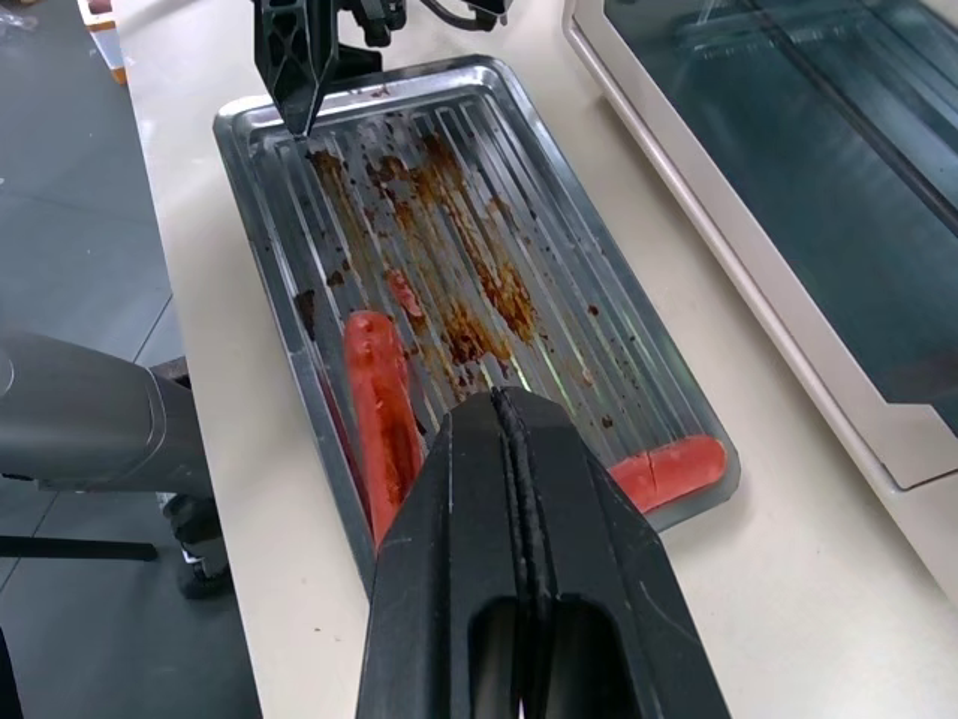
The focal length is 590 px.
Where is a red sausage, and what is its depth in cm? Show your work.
Position in the image: (377, 370)
Endpoints: (358, 431), (414, 422)
Size in pixels = sqrt((414 - 358)^2 + (431 - 422)^2) = 57 px
Physical size ≈ 2.1 cm
Depth = focal length * physical size / size in pixels = 590 * 2.1 / 57 = 21.7 cm
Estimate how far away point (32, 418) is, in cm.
34.5
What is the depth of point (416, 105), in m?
0.339
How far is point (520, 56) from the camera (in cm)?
39.3
